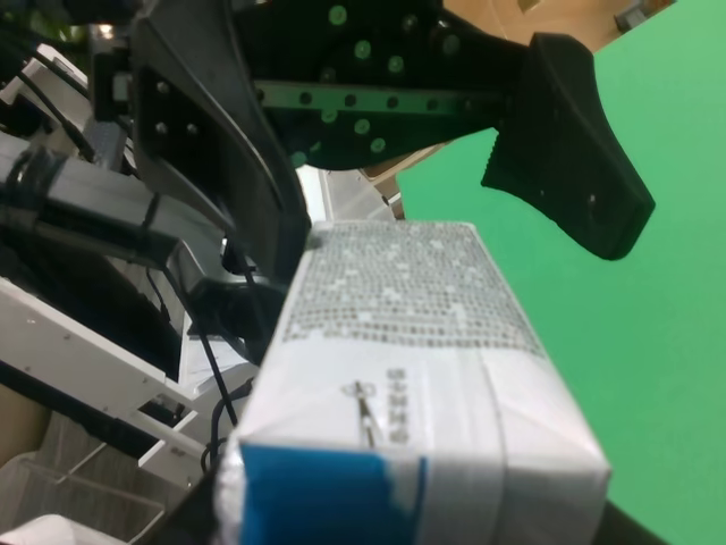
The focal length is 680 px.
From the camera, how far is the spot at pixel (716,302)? 45.5 cm.
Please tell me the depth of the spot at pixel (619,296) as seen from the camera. 49.9 cm.
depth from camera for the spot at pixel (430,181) 72.2 cm.
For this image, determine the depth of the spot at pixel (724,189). 50.6 cm.
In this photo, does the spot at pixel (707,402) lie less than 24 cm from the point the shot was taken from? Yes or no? No.
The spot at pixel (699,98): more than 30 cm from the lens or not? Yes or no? Yes.
